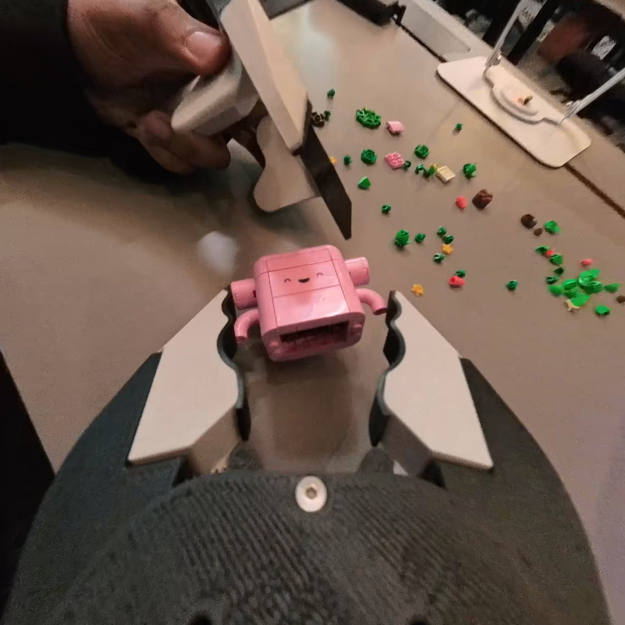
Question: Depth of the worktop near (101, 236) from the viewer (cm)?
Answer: About 17 centimeters.

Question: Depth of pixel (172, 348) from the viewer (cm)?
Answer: About 9 centimeters.

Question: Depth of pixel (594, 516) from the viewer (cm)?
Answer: About 17 centimeters.

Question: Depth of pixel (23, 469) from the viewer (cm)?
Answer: About 12 centimeters.

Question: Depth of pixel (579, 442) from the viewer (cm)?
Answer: About 19 centimeters.

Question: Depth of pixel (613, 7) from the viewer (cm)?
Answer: About 25 centimeters.

